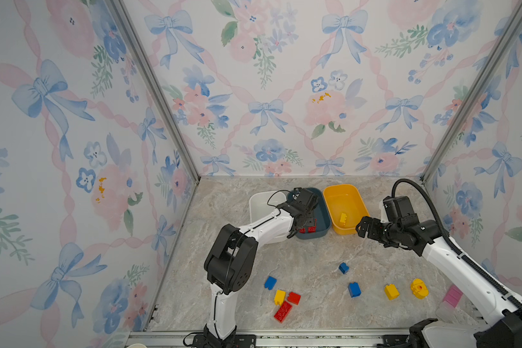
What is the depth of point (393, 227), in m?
0.663
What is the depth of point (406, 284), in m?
0.886
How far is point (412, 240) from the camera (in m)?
0.559
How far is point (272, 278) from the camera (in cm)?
89.3
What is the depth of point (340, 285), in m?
0.886
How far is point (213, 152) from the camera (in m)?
1.146
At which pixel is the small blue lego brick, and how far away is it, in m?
(343, 267), 0.898 m
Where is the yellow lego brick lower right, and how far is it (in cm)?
(391, 290), 84.6 cm
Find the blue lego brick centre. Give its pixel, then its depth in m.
(354, 289), 0.853 m
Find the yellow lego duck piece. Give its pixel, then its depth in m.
(417, 285), 0.853 m
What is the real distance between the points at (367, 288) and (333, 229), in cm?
27.2
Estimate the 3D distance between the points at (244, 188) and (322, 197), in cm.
39.1
